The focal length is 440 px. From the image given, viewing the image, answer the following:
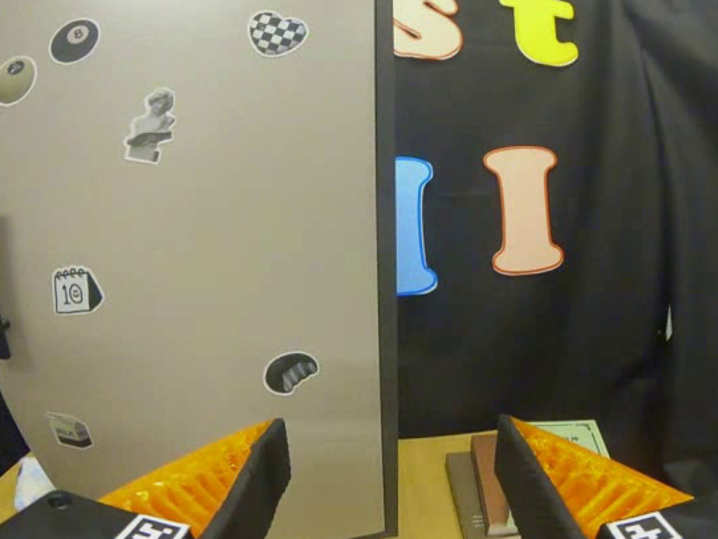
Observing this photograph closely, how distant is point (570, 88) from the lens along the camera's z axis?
0.850 m

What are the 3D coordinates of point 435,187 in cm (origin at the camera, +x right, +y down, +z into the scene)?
(16.0, -19.3, 85.4)

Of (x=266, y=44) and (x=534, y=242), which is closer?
(x=266, y=44)

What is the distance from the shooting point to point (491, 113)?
852mm

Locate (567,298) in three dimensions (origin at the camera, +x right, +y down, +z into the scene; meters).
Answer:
(0.476, 0.079, 0.885)

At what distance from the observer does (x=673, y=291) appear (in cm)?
74.7

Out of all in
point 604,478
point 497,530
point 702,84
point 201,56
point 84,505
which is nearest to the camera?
point 84,505

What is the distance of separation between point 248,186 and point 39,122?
170mm

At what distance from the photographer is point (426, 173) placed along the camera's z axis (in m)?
0.838

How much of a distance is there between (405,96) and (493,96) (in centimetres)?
20.7

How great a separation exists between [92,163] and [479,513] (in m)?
0.672

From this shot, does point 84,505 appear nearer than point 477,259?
Yes

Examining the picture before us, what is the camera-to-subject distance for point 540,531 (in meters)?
0.089

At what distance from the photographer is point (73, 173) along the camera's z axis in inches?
9.26

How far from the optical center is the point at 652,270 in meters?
0.789

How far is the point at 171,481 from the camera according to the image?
10.3 cm

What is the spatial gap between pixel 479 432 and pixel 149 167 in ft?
3.101

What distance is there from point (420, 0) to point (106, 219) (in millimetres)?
949

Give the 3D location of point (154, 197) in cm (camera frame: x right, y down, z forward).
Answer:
(-13.8, -5.3, 25.8)

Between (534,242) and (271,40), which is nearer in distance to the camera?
(271,40)

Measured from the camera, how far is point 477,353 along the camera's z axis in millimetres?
894

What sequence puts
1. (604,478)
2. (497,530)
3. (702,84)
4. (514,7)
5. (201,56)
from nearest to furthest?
(604,478)
(201,56)
(497,530)
(702,84)
(514,7)

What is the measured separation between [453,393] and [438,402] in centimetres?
4.1
